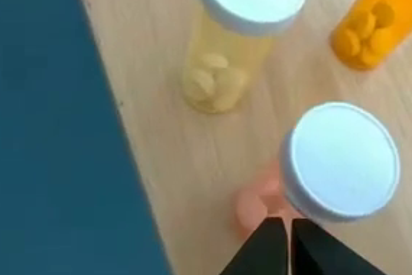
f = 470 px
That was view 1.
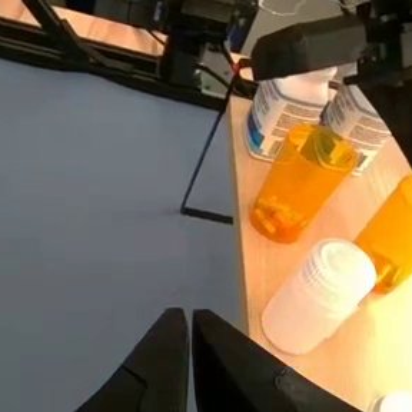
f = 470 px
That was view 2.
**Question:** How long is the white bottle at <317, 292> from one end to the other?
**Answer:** roughly 0.063 metres

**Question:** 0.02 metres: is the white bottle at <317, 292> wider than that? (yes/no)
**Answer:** yes

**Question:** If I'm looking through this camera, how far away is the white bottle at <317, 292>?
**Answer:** roughly 0.209 metres

